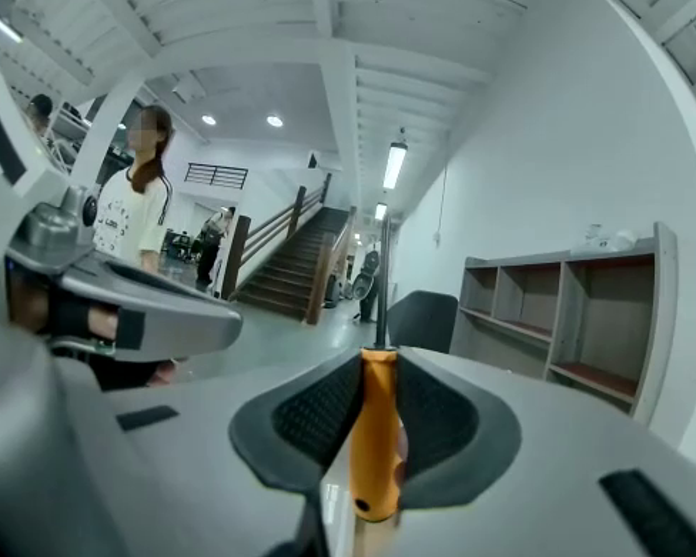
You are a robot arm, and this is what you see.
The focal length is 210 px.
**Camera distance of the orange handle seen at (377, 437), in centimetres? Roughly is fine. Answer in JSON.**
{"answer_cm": 10}

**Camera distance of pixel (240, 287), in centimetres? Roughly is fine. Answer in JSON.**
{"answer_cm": 342}

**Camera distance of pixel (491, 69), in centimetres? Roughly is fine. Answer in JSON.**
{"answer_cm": 87}

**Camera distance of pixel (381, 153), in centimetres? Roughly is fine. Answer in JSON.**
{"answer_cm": 272}

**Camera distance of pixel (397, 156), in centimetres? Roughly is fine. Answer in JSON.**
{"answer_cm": 212}

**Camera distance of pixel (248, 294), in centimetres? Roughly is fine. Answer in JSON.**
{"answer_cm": 329}

